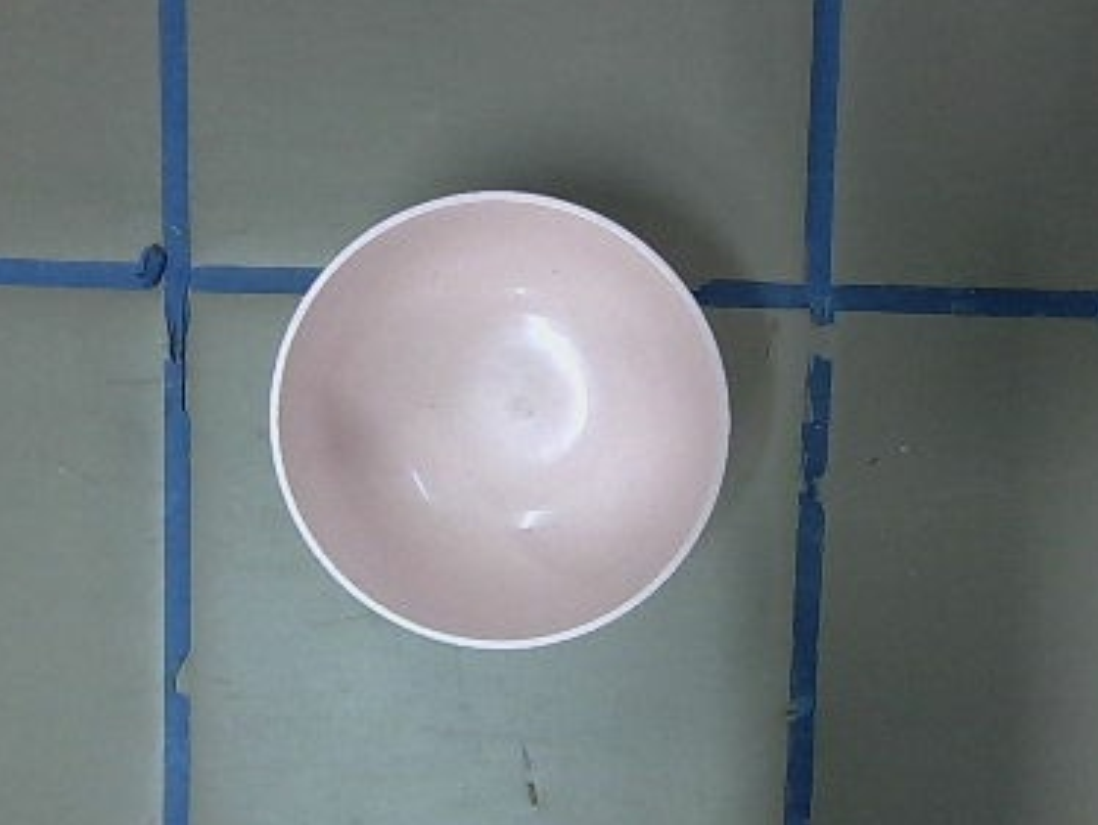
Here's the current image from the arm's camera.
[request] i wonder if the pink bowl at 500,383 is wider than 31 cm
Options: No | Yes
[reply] No
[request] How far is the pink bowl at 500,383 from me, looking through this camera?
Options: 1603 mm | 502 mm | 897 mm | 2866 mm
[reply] 502 mm
